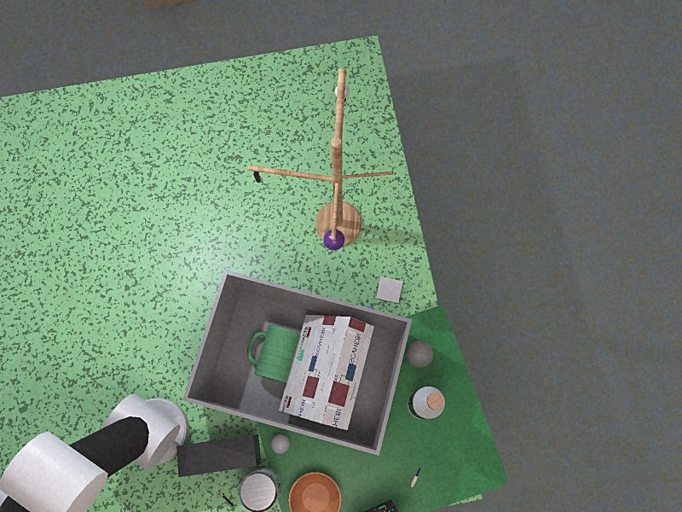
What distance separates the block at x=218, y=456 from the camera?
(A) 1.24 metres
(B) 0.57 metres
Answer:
A
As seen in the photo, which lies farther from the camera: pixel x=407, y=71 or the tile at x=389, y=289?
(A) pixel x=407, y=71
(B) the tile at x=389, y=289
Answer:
A
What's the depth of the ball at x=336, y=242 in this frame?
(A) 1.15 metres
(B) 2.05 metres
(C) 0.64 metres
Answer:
A
